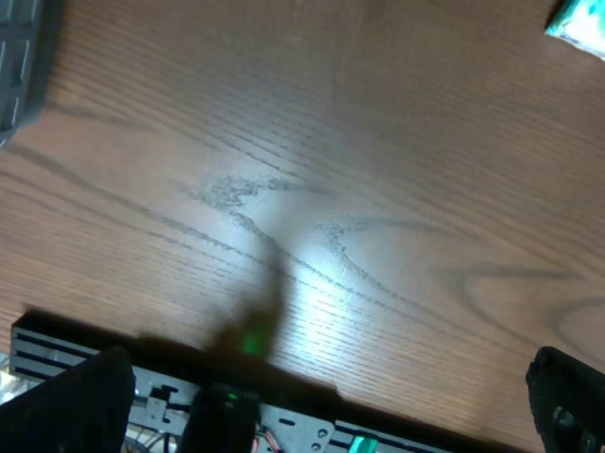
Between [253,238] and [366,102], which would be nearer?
[366,102]

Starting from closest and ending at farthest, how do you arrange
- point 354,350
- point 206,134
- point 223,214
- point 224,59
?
point 224,59
point 206,134
point 223,214
point 354,350

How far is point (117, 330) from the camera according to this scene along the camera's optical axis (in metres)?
0.39

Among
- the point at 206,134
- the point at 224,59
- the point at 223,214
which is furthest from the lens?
the point at 223,214

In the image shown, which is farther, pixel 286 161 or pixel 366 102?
pixel 286 161

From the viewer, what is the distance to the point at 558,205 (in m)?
0.31

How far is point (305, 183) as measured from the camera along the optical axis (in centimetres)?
32.0

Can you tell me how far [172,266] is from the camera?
1.184 feet

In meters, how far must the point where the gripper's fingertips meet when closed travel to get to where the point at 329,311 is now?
0.27

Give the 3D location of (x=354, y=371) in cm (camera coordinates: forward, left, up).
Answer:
(38.8, -5.0, -13.9)

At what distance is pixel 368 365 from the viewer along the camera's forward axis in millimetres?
383

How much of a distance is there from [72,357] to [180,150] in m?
0.23

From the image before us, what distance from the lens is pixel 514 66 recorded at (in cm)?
27.3

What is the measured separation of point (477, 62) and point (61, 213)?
0.35 metres

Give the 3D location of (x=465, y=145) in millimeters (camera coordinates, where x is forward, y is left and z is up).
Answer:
(297, -121, 60)

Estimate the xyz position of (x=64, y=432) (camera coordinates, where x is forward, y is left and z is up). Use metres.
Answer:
(0.079, 0.045, -0.039)

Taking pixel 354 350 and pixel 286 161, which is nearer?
pixel 286 161

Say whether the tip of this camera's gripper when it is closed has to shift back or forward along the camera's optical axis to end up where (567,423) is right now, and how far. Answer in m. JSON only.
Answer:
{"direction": "back", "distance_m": 0.021}

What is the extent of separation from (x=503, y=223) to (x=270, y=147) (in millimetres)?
193

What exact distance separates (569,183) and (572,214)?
27 millimetres

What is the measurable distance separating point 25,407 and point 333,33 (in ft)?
0.89

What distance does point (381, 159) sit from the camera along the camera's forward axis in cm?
30.7

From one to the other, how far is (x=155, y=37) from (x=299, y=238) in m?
0.18

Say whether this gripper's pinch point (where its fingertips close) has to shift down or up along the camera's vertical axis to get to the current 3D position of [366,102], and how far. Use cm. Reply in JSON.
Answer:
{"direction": "up", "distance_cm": 12.3}

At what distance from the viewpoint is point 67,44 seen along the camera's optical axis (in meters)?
0.30

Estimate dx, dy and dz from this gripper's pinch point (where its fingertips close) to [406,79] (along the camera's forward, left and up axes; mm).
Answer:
(189, -68, 137)

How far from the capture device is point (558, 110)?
281 millimetres
